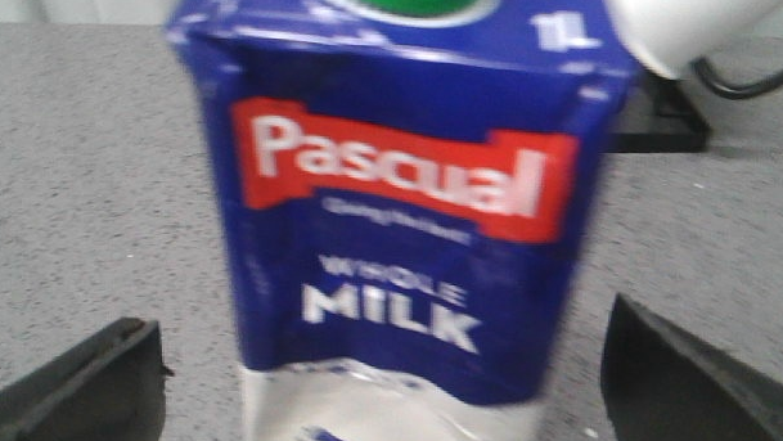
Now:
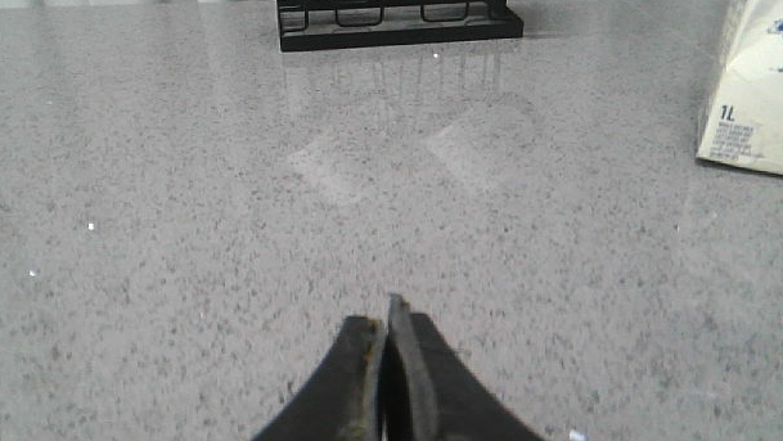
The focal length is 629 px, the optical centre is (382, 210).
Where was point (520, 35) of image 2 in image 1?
[701, 147]
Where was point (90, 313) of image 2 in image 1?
out of view
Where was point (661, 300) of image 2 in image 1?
out of view
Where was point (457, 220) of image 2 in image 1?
out of view
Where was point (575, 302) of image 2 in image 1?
out of view
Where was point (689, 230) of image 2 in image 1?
out of view
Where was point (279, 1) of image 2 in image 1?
hidden
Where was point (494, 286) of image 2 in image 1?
out of view
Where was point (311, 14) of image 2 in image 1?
hidden
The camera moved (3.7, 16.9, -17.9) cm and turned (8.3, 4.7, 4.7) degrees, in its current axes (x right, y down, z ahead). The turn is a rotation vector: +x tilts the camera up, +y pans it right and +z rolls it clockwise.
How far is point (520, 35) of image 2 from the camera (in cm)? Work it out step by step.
Match in image 1: (701, 147)
Lens distortion: small
With the camera's turn undone = (701, 147) rotated by (-8.3, -4.7, -4.7) degrees = (635, 216)
Disparity in y = 216 - 35 = 181 px
Pixels from centre = 216 - 210 = 6 px
Depth = (focal length * move down - pixels from centre * move ahead) / disparity = (629 * 16.9 - 6 * (-17.9)) / 181 = (10630.1 - (-107.4)) / 181 = 10737.5 / 181 = 59.3 cm
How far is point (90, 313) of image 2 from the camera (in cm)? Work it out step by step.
Match in image 1: out of view, so can't triangulate
Estimated depth: about 27.5 cm
